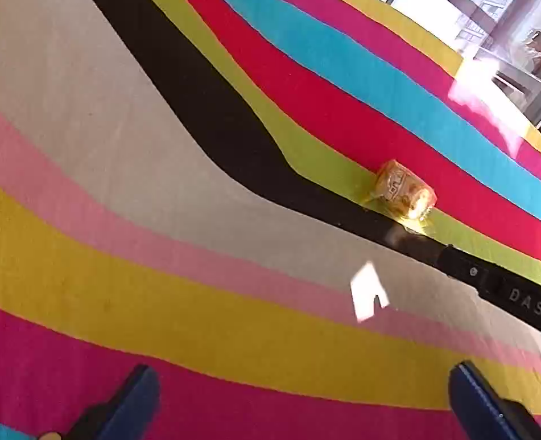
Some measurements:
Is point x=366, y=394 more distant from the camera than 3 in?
Yes

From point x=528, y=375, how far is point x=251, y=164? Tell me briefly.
The straight-line distance between point x=528, y=375 and point x=251, y=164 is 11.1 in.

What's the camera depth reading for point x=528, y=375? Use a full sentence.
Seen from the camera, point x=528, y=375 lies at a depth of 8.4 in.

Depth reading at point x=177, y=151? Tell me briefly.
The image puts point x=177, y=151 at a depth of 7.4 in.

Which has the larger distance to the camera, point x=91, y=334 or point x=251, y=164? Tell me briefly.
For point x=91, y=334 versus point x=251, y=164, the deeper object is point x=251, y=164.

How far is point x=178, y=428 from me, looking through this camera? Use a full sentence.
From where the picture was taken, point x=178, y=428 is about 4.1 in away.

